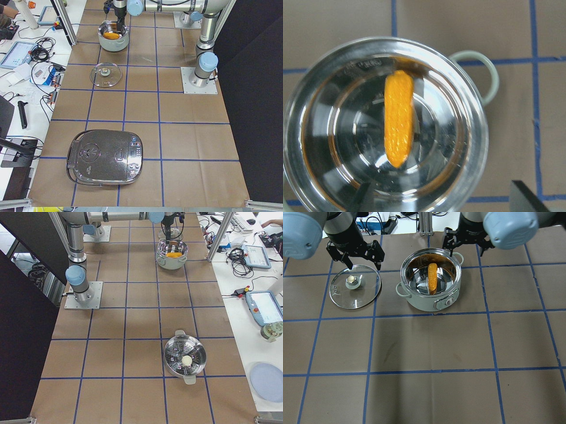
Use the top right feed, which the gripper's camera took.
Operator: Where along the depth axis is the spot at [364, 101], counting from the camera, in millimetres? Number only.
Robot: 373
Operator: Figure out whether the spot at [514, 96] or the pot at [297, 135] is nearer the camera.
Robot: pot at [297, 135]
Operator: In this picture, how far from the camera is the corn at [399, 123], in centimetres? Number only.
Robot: 33.8
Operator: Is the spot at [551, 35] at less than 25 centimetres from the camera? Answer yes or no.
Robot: No
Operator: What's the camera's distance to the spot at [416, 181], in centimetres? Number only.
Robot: 36.5
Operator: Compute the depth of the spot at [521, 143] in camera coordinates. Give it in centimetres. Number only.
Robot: 41.6
